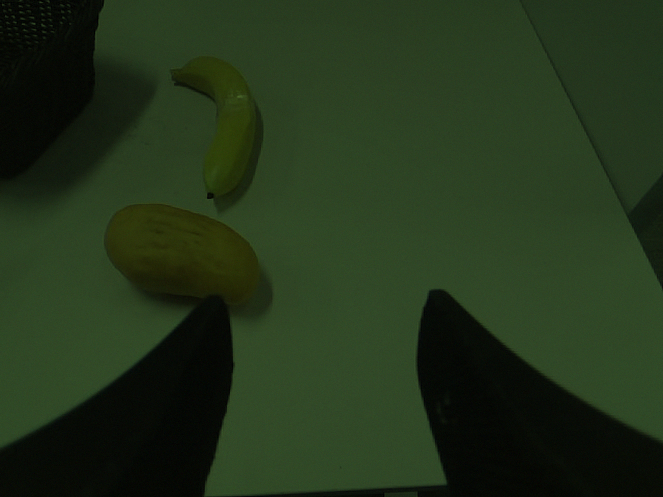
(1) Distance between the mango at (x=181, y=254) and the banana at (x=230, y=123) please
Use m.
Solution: about 0.147 meters
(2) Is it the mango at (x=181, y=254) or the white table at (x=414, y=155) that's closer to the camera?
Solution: the mango
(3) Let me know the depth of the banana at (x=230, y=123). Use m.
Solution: about 0.433 meters
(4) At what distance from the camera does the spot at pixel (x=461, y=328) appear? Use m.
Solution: about 0.098 meters
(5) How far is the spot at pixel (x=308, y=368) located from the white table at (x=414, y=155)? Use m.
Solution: about 0.218 meters
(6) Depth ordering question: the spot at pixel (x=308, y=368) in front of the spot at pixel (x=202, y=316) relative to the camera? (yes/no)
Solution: no
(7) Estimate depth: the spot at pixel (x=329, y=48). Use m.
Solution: about 0.552 meters
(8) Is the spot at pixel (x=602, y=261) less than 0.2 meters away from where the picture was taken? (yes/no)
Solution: no
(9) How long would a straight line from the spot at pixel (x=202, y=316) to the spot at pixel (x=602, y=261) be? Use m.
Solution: about 0.370 meters
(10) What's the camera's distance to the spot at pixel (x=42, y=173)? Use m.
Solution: about 0.436 meters
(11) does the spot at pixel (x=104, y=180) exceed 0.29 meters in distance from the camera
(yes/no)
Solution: yes
